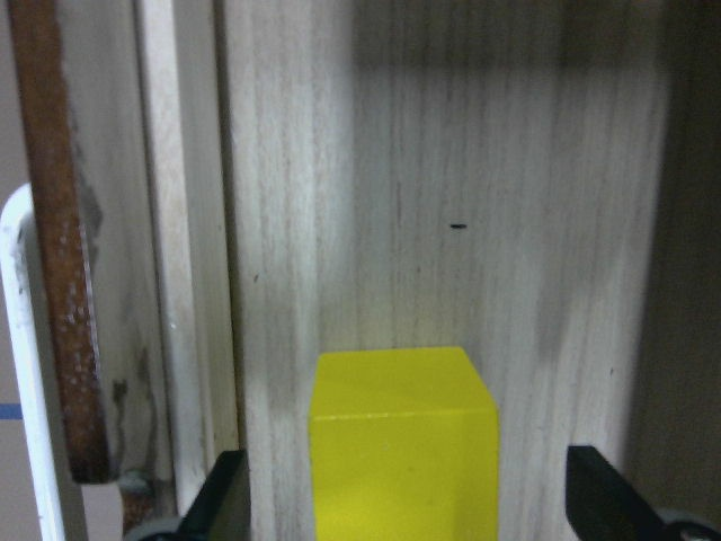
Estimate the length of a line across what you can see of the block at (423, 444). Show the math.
Physical span ≈ 4.9 cm
Edges: (310, 444), (499, 444)
Apparent span = 499 − 310 = 189 px
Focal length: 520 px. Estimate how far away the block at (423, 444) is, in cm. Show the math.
Distance = focal length × physical span / apparent span = 520 × 4.9 / 189 = 13.5 cm
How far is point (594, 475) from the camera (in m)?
0.127
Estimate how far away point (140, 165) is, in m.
0.122
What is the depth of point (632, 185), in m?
0.171
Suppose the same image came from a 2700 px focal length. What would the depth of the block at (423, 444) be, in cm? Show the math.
Distance = focal length × physical span / apparent span = 2700 × 4.9 / 189 = 70.0 cm
